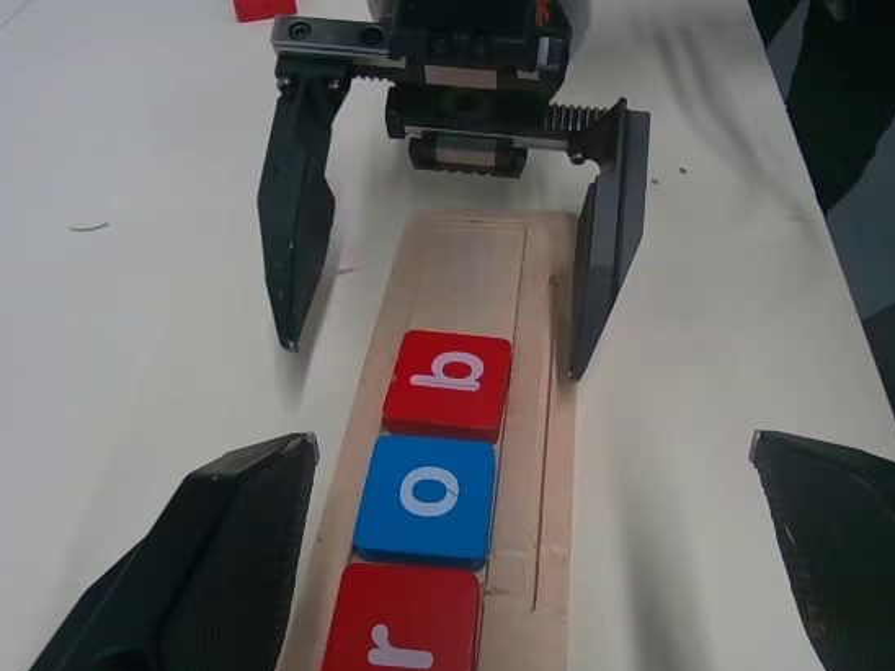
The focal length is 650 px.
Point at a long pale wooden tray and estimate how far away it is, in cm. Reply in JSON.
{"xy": [485, 273], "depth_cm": 20.4}
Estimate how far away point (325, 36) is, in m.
0.163
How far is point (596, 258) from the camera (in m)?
0.156
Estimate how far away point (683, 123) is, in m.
0.254
